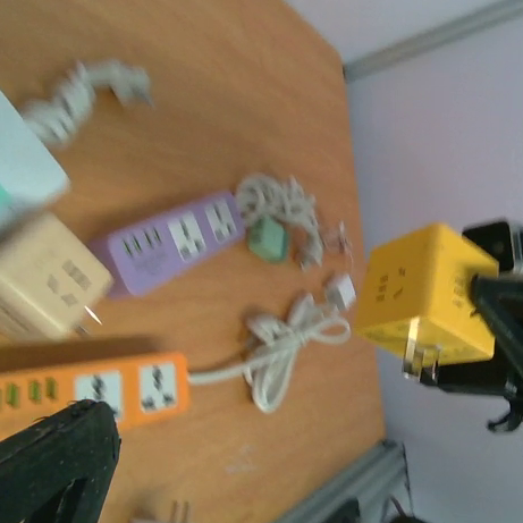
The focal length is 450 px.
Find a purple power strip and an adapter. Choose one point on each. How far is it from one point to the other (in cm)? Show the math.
Purple power strip: pixel (149, 252), depth: about 35.1 cm
Adapter: pixel (33, 283), depth: about 24.7 cm
Difference across the image: about 3.3 cm
Depth difference = 35.1 - 24.7 = 10.4 cm
Total distance = sqrt(difference across the image^2 + depth difference^2) = sqrt(3.3^2 + 10.4^2) = 10.9 cm
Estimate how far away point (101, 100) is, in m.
0.37
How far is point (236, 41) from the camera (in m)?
0.55
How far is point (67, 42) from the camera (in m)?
0.35
